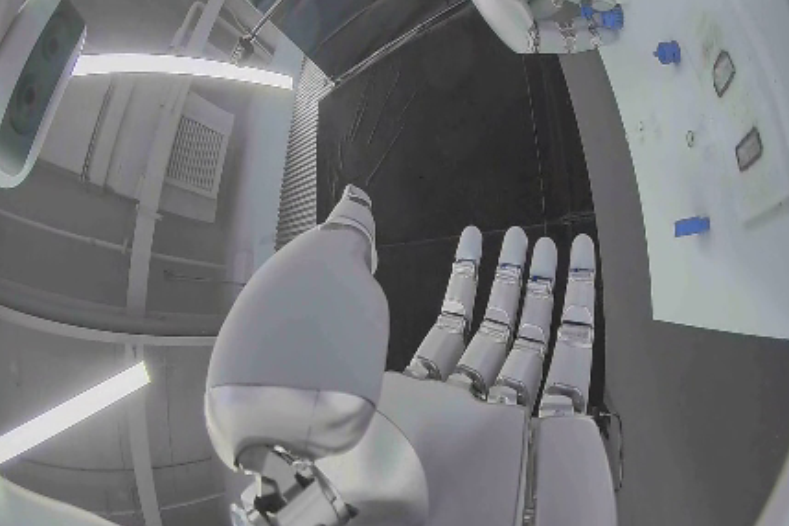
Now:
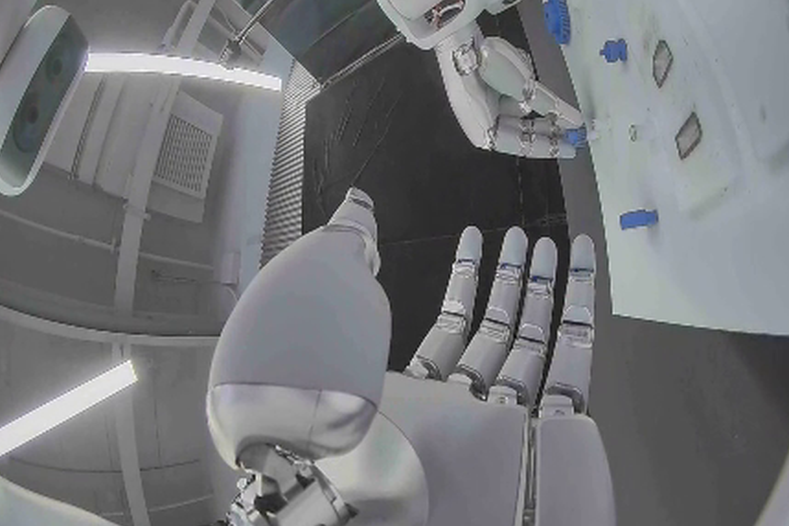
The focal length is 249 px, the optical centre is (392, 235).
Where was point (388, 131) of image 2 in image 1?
[404, 128]
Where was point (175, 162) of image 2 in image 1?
[186, 163]
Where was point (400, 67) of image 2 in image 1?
[414, 62]
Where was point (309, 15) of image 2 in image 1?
[321, 12]
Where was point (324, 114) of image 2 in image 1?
[337, 113]
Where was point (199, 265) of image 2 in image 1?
[211, 265]
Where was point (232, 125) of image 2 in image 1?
[243, 125]
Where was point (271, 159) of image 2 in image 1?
[283, 158]
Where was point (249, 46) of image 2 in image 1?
[259, 46]
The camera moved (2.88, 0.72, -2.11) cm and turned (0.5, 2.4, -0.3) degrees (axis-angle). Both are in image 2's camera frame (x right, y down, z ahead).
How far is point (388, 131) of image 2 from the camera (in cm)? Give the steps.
In image 1: (404, 128)
Lens distortion: too large to triangulate
Estimated depth ≈ 111.4 cm
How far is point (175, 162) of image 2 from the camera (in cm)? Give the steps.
In image 1: (186, 163)
Lens distortion: too large to triangulate
Estimated depth ≈ 179.8 cm
